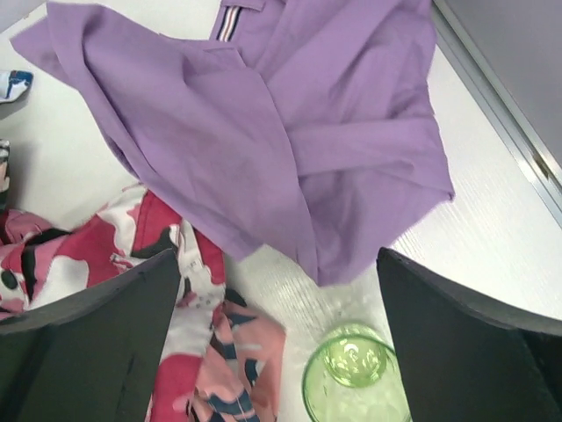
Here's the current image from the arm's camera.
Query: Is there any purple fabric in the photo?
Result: Yes, there is purple fabric in the photo.
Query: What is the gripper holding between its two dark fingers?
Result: It doesn't appear to be holding anything; the fingers are open.
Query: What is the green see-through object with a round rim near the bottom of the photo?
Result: It looks like a clear green cup or glass.
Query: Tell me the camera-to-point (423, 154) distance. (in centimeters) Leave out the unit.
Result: 28.5
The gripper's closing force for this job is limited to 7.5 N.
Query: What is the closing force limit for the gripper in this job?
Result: The closing force limit is 7.5 N.
